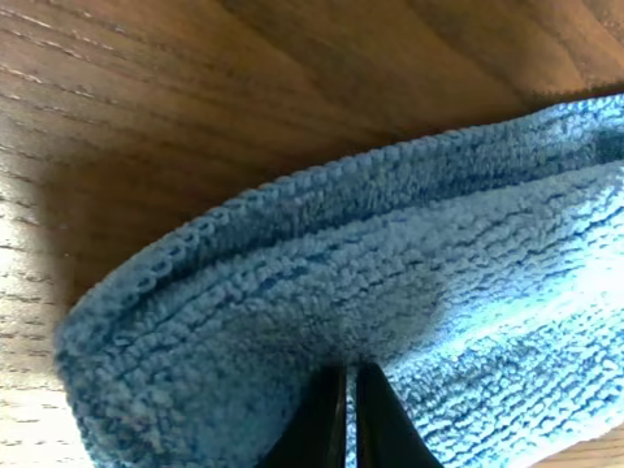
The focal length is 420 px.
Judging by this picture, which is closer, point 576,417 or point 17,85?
point 17,85

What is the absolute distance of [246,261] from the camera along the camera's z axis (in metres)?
0.078

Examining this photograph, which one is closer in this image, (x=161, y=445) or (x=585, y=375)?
(x=161, y=445)

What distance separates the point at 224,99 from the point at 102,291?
38 millimetres

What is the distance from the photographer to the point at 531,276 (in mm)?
97

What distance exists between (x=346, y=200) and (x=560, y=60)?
0.064m

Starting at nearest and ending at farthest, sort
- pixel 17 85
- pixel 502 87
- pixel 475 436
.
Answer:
pixel 17 85 < pixel 502 87 < pixel 475 436

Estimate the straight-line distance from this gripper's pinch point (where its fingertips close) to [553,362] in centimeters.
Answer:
6.6

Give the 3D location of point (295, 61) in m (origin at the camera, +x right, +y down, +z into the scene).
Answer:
(-0.003, -0.031, 0.076)

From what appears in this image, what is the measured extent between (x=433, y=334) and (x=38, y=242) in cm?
7.9

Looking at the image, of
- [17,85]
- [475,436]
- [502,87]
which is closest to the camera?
[17,85]

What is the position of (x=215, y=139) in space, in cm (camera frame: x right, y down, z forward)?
(-1.7, -1.7, 7.7)

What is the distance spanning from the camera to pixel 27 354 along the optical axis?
80 mm

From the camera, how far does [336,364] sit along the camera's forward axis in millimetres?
89

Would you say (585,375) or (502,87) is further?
(585,375)

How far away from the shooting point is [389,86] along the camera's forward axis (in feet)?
0.275

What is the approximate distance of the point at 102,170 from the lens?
0.239 ft

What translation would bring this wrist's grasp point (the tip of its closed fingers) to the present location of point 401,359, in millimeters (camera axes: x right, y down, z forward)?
(13, -5, 0)

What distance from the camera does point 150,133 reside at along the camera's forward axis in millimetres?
73

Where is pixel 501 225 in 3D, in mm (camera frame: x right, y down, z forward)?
(43, -2, 92)

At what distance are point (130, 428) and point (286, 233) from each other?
4.5cm

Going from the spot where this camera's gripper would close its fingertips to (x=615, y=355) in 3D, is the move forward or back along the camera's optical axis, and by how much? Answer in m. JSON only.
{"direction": "forward", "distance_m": 0.030}

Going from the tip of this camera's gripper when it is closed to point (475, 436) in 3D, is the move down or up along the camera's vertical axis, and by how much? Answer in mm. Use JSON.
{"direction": "down", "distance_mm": 23}

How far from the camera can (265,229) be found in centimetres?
7.9

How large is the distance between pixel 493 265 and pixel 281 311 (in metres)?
0.049

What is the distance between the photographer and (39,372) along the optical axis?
82 mm

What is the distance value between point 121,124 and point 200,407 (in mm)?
53
